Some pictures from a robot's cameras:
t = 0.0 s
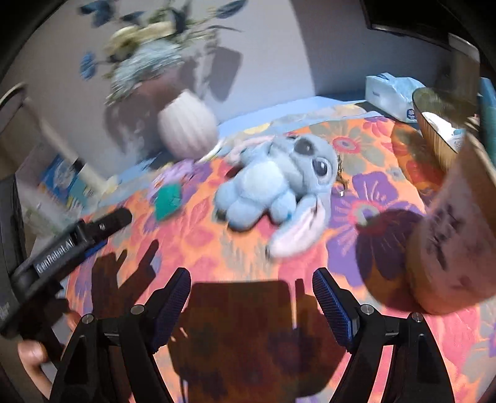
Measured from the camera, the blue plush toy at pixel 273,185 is 173 mm away.
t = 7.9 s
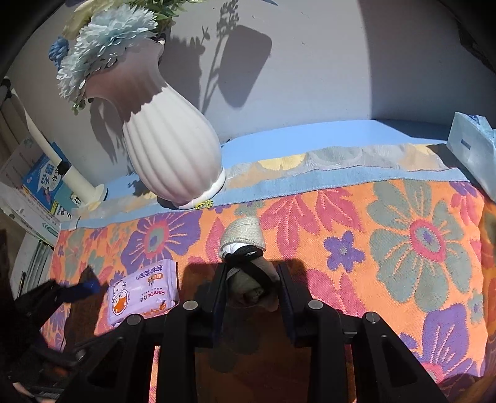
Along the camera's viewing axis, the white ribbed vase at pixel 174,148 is 143 mm out.
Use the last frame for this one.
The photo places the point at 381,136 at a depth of 182 mm.
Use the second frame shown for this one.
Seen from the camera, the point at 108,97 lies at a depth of 104 mm.
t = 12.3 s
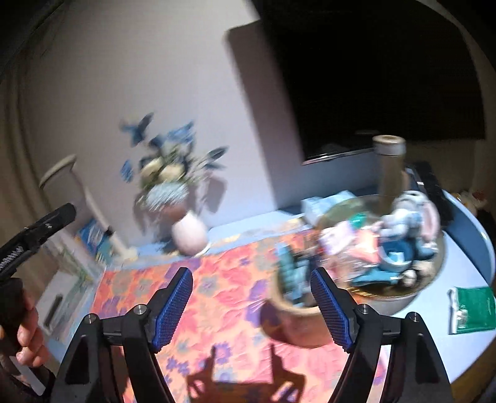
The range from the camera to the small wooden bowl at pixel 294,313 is 178 mm.
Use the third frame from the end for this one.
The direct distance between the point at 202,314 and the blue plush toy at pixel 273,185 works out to 140 mm.
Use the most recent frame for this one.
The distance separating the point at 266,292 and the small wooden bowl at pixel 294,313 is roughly 174 mm.
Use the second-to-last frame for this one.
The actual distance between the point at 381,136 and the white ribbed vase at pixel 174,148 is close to 236 mm.
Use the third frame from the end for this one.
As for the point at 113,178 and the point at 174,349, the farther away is the point at 113,178.
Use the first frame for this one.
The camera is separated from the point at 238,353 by 135 mm.
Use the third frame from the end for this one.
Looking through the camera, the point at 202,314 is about 165 mm away.
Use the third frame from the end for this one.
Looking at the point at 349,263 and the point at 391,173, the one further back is the point at 391,173.
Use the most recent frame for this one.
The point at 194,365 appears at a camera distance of 247 mm.
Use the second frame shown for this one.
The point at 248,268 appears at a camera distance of 103 mm.
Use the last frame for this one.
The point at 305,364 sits 208 mm from the camera.
